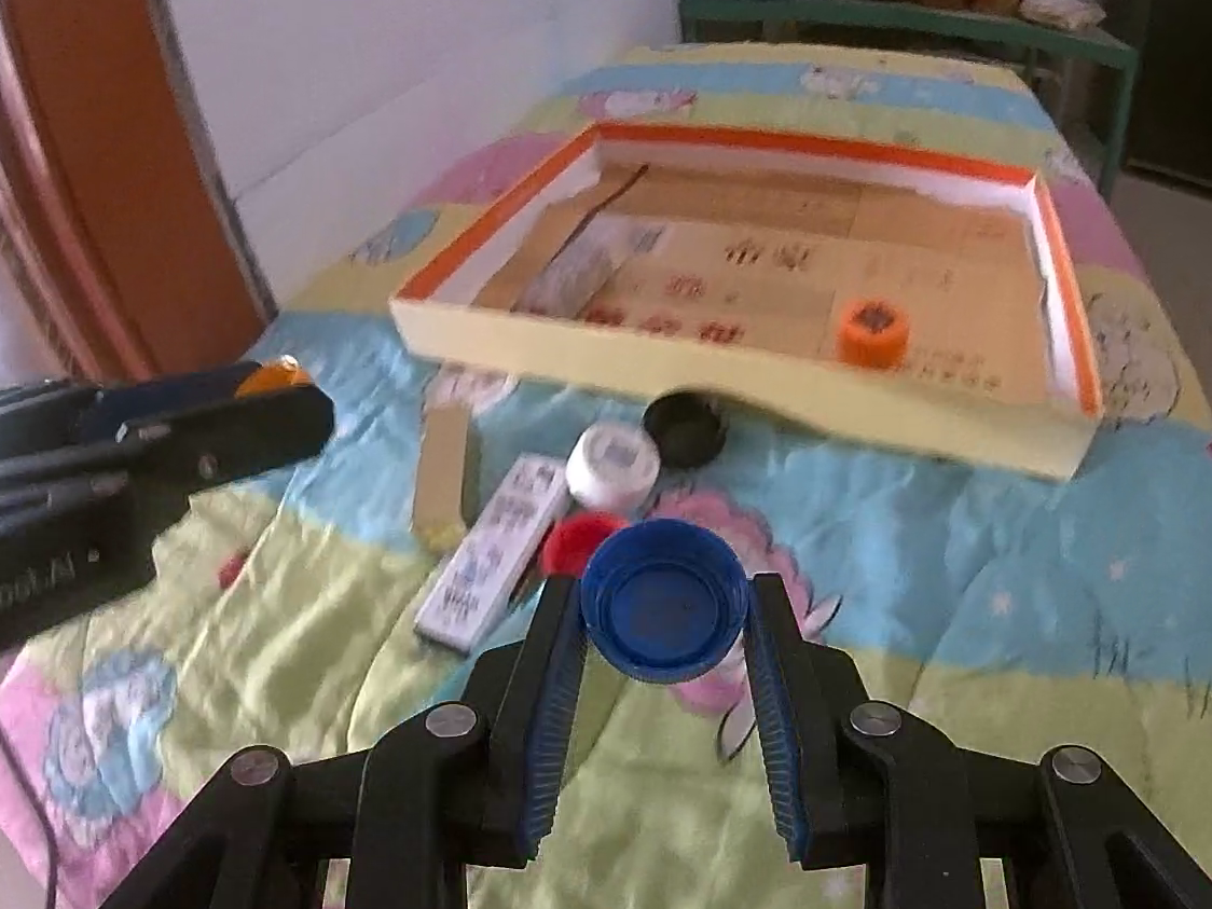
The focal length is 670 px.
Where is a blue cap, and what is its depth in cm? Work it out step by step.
Location: (666, 594)
Edge pixels: (592, 557), (733, 642)
Size in the image = sqrt((733 - 592)^2 + (642 - 557)^2) = 165 px
Actual size ≈ 2.9 cm
Depth = focal length * actual size / size in the image = 670 * 2.9 / 165 = 11.8 cm
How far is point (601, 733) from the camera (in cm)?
17.1
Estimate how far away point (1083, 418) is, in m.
0.198
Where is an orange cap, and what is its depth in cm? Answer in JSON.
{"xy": [876, 327], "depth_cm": 26.7}
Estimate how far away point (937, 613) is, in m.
0.188
